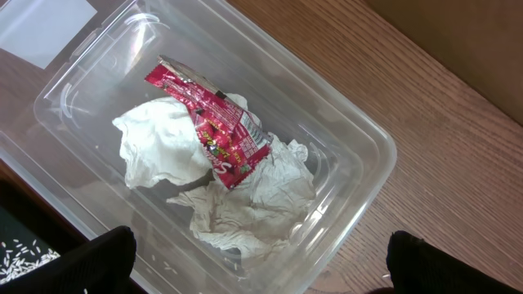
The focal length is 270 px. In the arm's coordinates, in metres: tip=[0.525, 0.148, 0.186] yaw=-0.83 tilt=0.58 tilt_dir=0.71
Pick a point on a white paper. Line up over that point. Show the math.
White paper: at (41, 23)
Where the gripper would land: (258, 203)
Offset right in the image ≈ -0.200 m
Offset up in the image ≈ 0.164 m
Image right, in the arm's axes = (cos(yaw), sin(yaw)) = (cos(-0.83), sin(-0.83)) = (0.675, -0.738)
Image up, in the arm's axes = (-sin(yaw), cos(yaw)) = (0.738, 0.675)
Move = offset right · image right + offset up · image up = -0.200 · (0.675, -0.738) + 0.164 · (0.738, 0.675) = (-0.014, 0.258) m
Target = tip + move = (0.525, 0.148) + (-0.014, 0.258) = (0.511, 0.406) m
Distance to move = √((-0.014)² + 0.258²) = 0.258 m
Lined up to begin with (within 0.02 m)? 0.258 ≥ 0.02, so no
